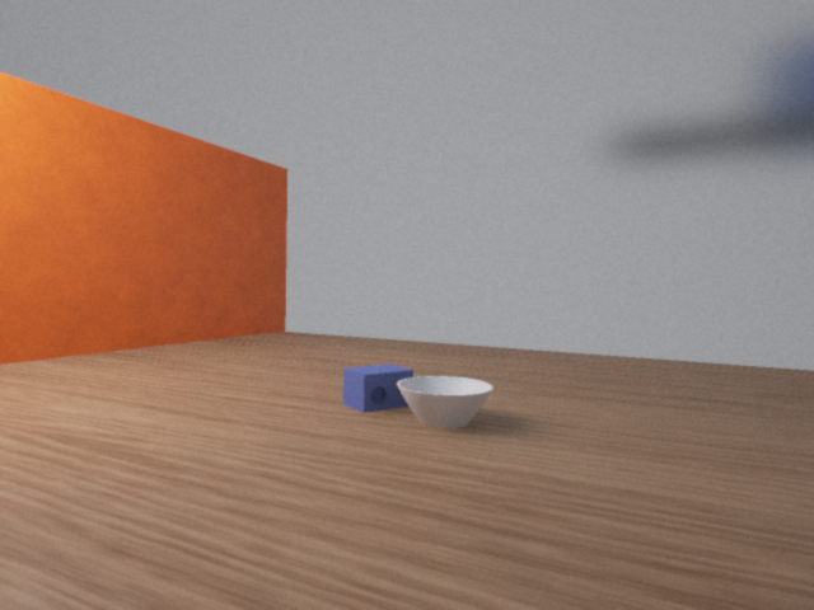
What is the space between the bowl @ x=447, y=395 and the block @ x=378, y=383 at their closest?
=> Roughly 0.022 meters
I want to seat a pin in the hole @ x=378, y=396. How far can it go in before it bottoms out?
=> Roughly 0.010 meters
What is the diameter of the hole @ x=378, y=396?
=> Roughly 0.021 meters
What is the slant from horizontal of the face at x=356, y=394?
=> Roughly 90 deg
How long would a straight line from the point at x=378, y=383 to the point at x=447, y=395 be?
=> Roughly 0.111 meters
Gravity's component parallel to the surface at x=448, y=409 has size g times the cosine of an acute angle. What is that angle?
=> Roughly 33 deg
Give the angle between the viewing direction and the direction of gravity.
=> Roughly 88 deg
